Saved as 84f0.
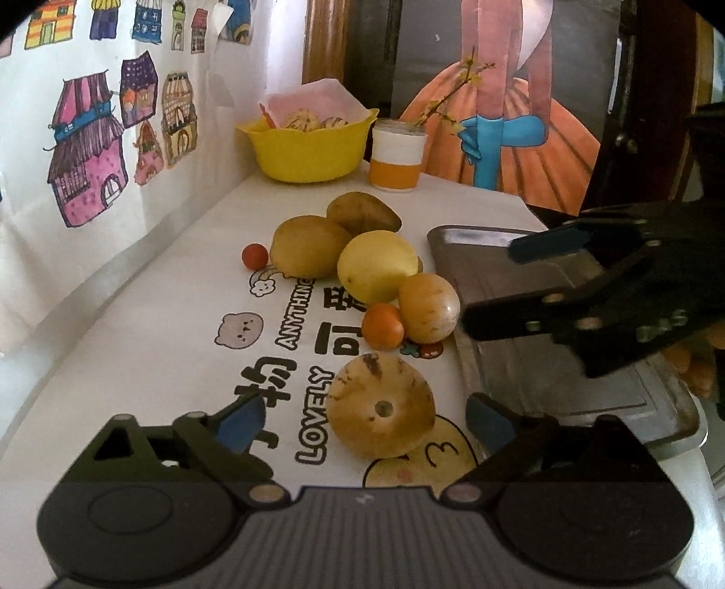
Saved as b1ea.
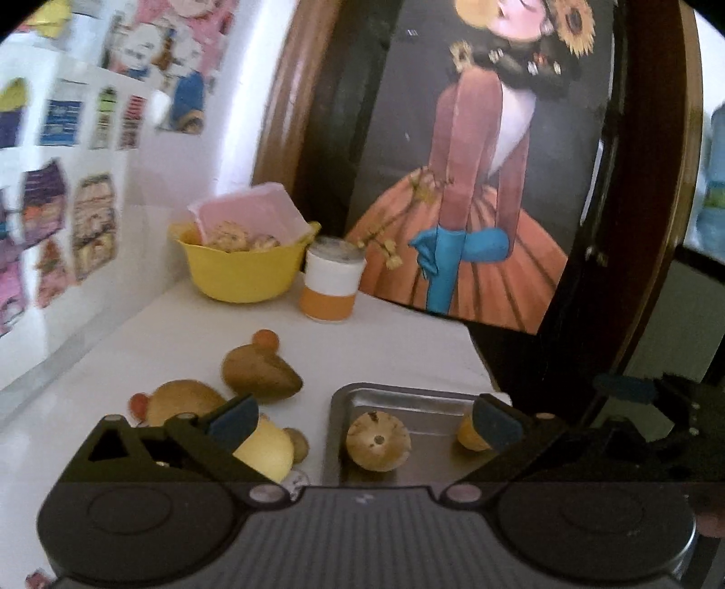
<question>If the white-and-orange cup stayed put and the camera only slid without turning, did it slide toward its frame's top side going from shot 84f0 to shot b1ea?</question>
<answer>yes</answer>
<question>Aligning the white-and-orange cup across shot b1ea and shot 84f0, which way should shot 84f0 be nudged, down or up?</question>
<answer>down</answer>
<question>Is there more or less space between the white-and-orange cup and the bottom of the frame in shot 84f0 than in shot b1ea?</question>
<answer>more</answer>
